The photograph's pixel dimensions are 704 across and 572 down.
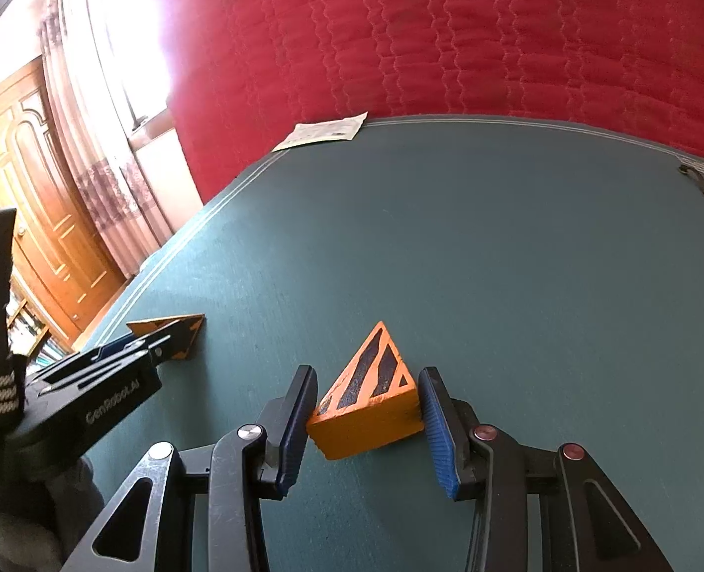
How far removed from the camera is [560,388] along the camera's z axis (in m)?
0.111

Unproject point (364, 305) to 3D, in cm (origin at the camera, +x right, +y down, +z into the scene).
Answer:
(0.7, 1.2, 17.9)

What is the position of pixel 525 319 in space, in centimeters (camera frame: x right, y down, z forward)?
(9.1, 1.7, 14.2)

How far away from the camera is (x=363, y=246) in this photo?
220 mm

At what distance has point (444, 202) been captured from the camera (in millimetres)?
237

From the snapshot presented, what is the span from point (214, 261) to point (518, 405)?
259 millimetres

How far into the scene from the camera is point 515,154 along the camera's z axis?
27.6cm

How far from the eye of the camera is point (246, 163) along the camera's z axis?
25.91 inches

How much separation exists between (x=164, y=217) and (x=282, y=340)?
192.9 cm

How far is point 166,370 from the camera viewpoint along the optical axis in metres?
0.181

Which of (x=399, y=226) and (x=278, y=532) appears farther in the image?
(x=399, y=226)

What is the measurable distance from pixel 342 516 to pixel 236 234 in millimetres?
260

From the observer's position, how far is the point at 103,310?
5.863 feet

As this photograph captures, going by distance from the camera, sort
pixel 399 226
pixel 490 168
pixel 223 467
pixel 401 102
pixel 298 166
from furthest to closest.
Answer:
pixel 401 102
pixel 298 166
pixel 490 168
pixel 399 226
pixel 223 467

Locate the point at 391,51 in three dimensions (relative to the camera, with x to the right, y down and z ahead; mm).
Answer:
(58, -372, 382)

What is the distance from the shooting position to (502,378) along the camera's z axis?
0.409 ft

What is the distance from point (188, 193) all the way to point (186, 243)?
4.554ft

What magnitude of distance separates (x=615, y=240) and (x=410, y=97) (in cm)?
39.0

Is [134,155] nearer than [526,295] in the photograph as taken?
No

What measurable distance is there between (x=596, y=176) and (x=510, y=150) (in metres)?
0.103

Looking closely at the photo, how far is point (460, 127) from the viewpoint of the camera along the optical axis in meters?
0.357

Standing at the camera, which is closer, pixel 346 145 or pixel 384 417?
pixel 384 417

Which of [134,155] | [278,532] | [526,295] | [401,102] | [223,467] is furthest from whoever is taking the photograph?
[134,155]
